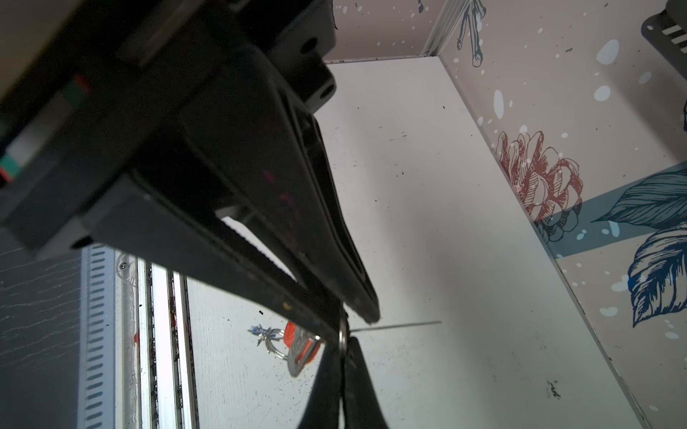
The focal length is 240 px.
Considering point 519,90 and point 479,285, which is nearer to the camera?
point 479,285

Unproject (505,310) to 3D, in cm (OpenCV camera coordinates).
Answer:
(31.6, 18.2, 47.0)

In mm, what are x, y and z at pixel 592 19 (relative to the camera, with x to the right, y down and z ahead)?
(442, -318, 427)

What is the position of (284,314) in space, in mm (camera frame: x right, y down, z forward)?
(-18, 31, 76)

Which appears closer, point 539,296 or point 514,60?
point 539,296

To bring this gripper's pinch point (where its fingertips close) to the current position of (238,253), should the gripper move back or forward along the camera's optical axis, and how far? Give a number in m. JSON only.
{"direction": "back", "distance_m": 0.028}

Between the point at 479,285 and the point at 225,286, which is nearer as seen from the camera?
the point at 225,286

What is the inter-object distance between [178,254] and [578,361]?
0.68 metres

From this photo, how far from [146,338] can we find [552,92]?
84.8 centimetres

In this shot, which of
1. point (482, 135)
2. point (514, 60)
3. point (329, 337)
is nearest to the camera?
point (329, 337)

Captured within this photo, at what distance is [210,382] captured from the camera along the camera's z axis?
35.2 centimetres

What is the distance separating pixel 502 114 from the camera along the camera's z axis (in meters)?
0.61

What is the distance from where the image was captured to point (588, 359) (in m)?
0.47

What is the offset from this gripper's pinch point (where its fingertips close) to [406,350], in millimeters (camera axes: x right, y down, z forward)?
(110, 173, 318)

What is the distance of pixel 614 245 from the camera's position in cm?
45.9

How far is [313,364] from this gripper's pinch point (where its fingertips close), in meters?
0.34

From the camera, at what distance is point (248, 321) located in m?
0.39

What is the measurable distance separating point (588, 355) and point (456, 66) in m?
0.71

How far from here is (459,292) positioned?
467 millimetres

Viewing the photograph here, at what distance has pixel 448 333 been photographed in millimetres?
435

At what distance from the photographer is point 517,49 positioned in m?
0.55

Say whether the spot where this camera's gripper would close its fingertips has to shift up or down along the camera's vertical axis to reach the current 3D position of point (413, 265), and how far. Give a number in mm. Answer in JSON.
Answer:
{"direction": "down", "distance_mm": 50}

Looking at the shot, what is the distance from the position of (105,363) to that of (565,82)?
0.90 meters

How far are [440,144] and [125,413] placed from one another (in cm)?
72.2

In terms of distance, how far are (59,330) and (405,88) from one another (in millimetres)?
792

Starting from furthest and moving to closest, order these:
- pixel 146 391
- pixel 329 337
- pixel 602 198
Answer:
pixel 602 198, pixel 146 391, pixel 329 337

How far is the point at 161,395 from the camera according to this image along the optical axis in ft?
1.11
